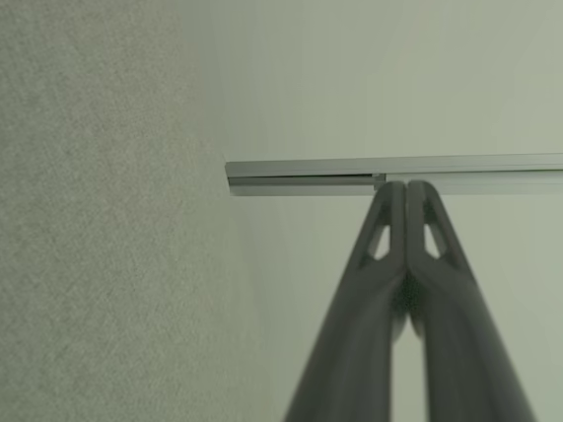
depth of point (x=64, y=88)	0.254 m
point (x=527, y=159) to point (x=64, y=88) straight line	0.629 m
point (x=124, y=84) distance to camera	0.299 m
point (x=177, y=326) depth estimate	0.352 m
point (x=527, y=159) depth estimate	0.677 m
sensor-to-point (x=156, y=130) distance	0.332 m
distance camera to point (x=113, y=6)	0.290 m
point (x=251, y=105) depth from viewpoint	0.747 m
